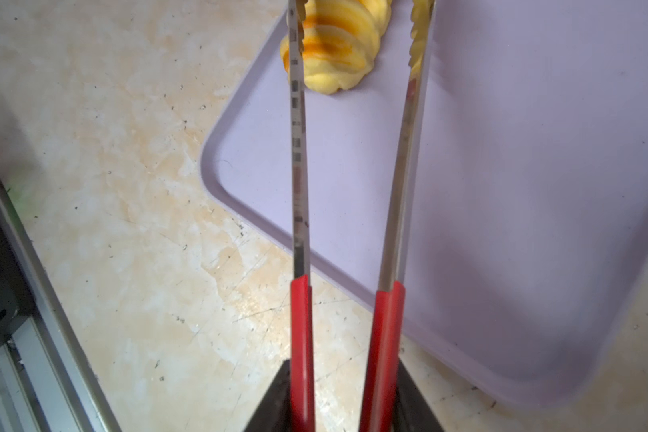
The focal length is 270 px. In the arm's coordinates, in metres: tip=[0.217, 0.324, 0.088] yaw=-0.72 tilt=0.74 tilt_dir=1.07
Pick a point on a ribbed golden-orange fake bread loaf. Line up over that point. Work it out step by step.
Ribbed golden-orange fake bread loaf: pixel (347, 18)
Where the gripper would land: (337, 380)
Gap right in the picture ≈ 0.003 m
Gap up in the picture ≈ 0.179 m
Picture right, in the arm's axes = (cos(yaw), sin(yaw)) = (cos(-0.72), sin(-0.72)) = (0.752, -0.659)
Picture up, in the arm's axes = (-sin(yaw), cos(yaw)) = (0.659, 0.752)
Move = gap right * picture right + gap up * picture up = 0.003 * (0.752, -0.659) + 0.179 * (0.659, 0.752) = (0.120, 0.133) m
Goal = tip + move = (0.217, 0.324) + (0.120, 0.133) = (0.337, 0.457) m
Distance to move = sqrt(0.120^2 + 0.133^2) = 0.179 m
Lined up already (within 0.02 m)? 0.179 >= 0.02, so no
